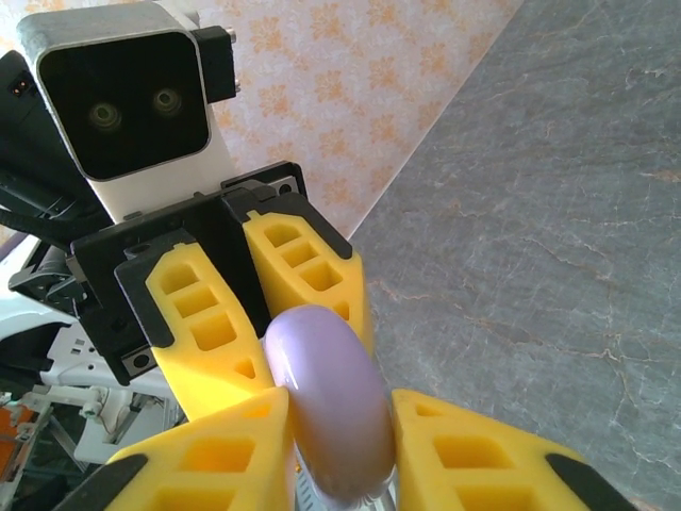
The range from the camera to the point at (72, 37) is 10.3 cm.
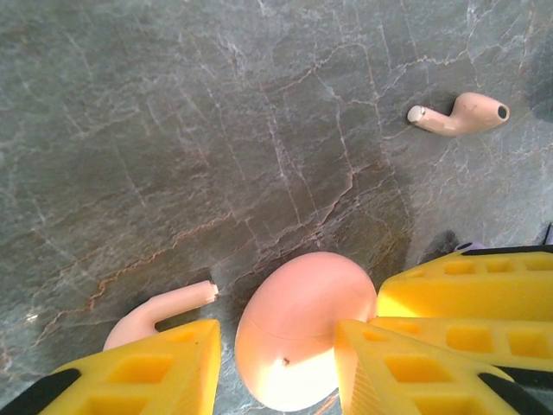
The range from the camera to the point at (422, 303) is 12.1 cm.
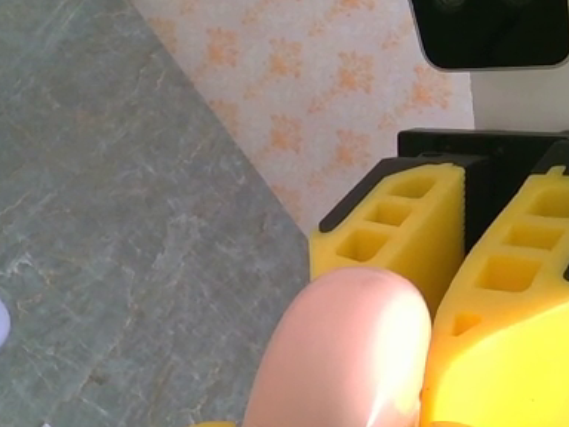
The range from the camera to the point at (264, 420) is 8.0 cm.
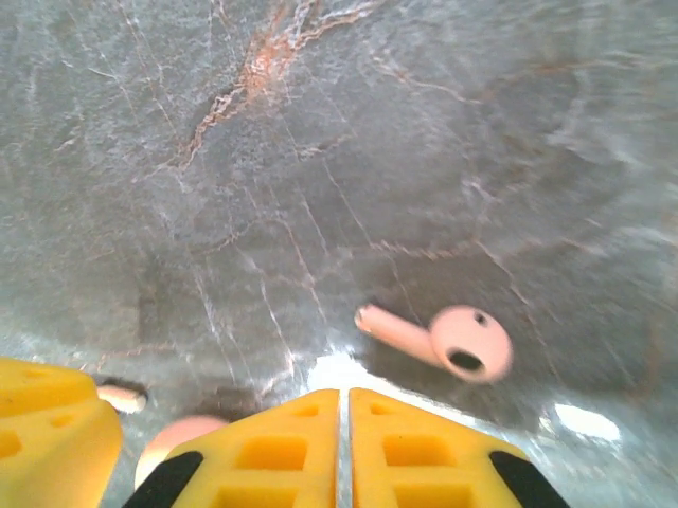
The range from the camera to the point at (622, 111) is 6.9 cm.
